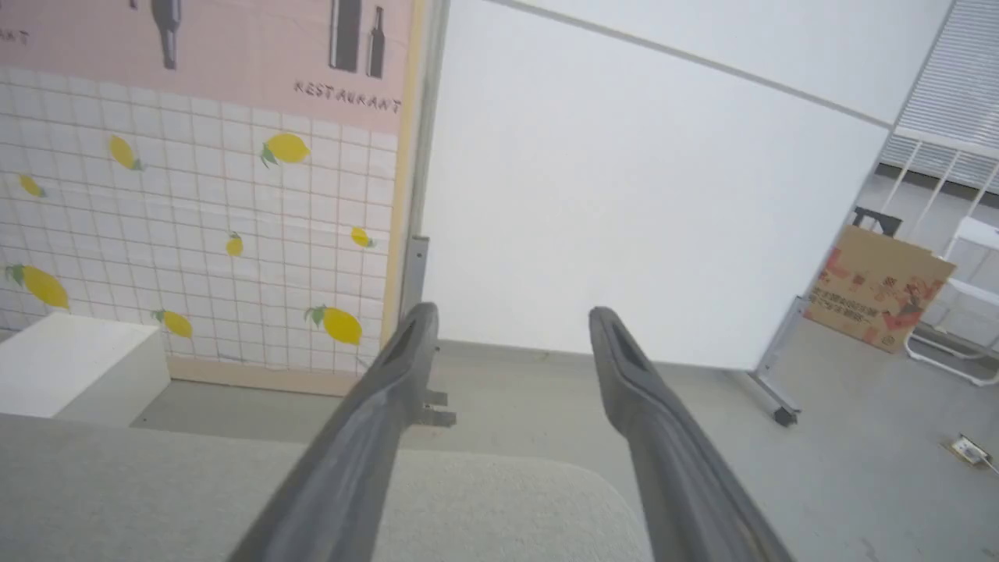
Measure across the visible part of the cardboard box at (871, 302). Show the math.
True size ~ 49.3 cm
Edge pixels: (854, 336), (902, 241)
Size in the image = sqrt((902 - 854)**2 + (336 - 241)**2) = 106 px
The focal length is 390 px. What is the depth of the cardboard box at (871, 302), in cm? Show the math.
Distance = focal length * true size / size in the image = 390 * 49.3 / 106 = 181.4 cm
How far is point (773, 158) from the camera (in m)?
0.97
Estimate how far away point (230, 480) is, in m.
0.34
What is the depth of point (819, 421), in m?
1.21
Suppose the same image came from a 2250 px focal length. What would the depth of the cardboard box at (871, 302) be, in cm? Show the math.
Distance = focal length * true size / size in the image = 2250 * 49.3 / 106 = 1046.5 cm
